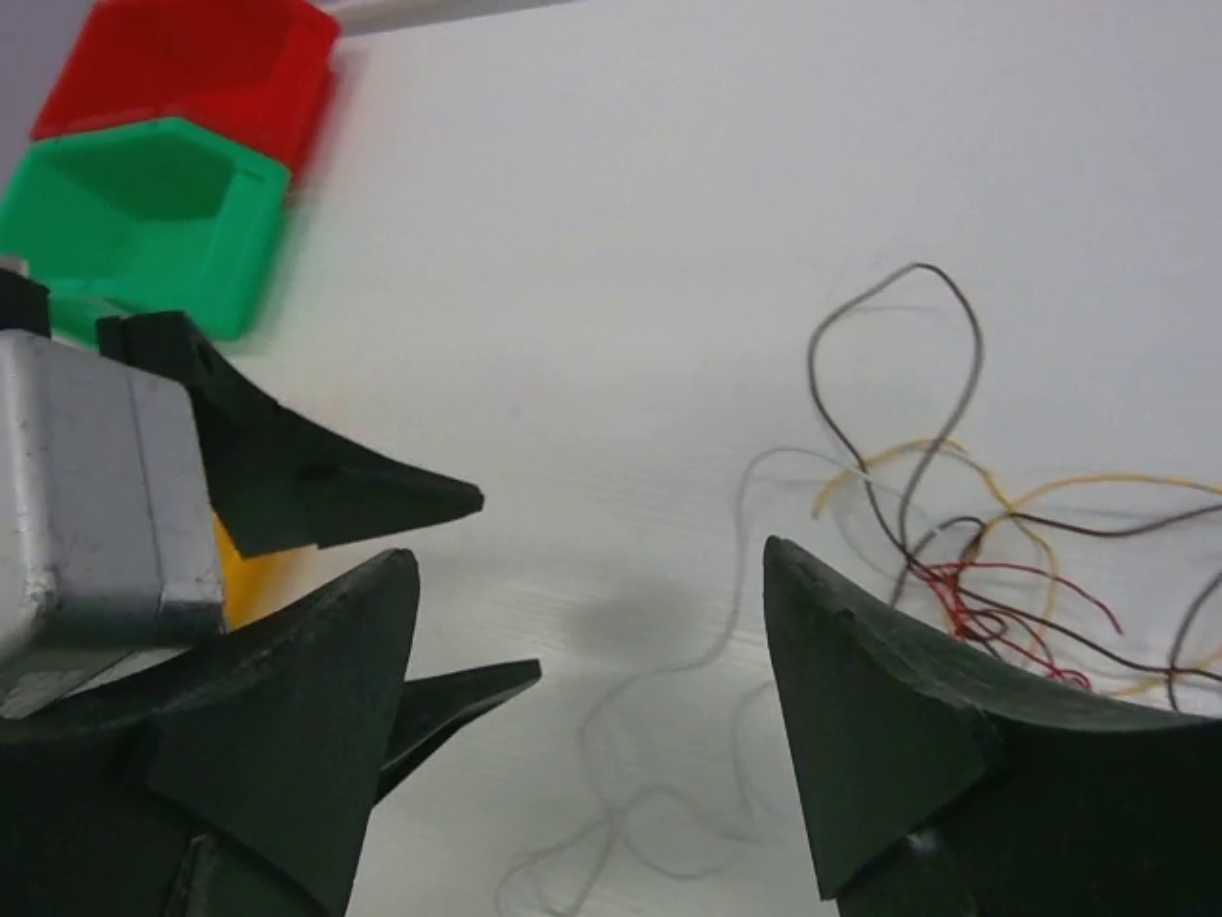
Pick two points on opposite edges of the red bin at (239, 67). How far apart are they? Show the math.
True size: about 17.9 cm
Edges: (70, 55), (329, 91)
Apparent size = sqrt((329 - 70)^2 + (91 - 55)^2) = 261 px
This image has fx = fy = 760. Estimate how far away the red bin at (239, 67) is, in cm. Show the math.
Distance = focal length * true size / apparent size = 760 * 17.9 / 261 = 52.1 cm
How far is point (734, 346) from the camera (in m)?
0.35
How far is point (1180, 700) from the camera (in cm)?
25.1
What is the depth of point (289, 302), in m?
0.47
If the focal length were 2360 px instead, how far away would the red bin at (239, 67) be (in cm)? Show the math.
Distance = focal length * true size / apparent size = 2360 * 17.9 / 261 = 161.9 cm
